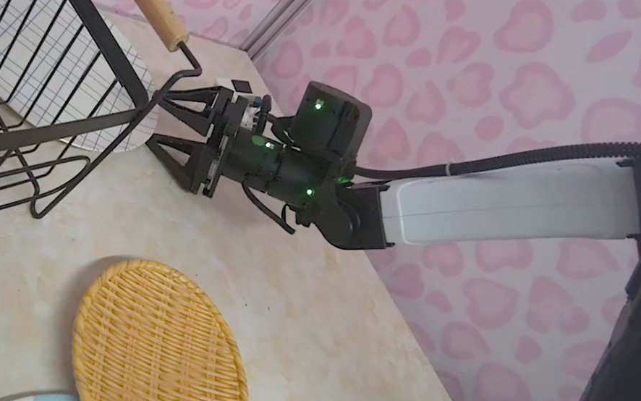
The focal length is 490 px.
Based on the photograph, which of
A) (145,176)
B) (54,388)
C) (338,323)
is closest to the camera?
(54,388)

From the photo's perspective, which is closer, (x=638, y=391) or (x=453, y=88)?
(x=638, y=391)

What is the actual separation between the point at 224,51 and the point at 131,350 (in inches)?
24.29

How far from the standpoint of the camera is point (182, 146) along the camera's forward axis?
0.554m

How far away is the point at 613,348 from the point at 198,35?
715 mm

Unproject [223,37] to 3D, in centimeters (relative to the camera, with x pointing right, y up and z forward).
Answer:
(-18.9, 29.7, 92.4)

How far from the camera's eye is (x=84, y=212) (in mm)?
419

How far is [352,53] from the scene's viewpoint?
3.045 ft

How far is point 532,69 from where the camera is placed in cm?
82.6

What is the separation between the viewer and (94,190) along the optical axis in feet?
1.451

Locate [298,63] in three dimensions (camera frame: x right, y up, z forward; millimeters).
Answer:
(-51, 251, 974)

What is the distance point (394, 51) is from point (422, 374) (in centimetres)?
48.6

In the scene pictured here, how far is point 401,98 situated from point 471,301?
32.2 centimetres

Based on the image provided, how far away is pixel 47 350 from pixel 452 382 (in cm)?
70.6

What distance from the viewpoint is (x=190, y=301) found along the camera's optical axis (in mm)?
452

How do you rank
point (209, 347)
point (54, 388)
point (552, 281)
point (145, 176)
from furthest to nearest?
point (552, 281) > point (145, 176) > point (209, 347) > point (54, 388)

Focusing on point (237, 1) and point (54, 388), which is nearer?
point (54, 388)

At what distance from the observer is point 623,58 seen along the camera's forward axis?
78.7 centimetres

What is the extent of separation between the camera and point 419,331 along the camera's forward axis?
90.6 cm

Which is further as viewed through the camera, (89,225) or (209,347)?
(209,347)

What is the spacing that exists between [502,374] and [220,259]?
0.514 m

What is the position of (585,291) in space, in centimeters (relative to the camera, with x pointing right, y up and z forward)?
(33.6, -11.3, 81.5)

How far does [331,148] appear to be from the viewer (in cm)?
51.1
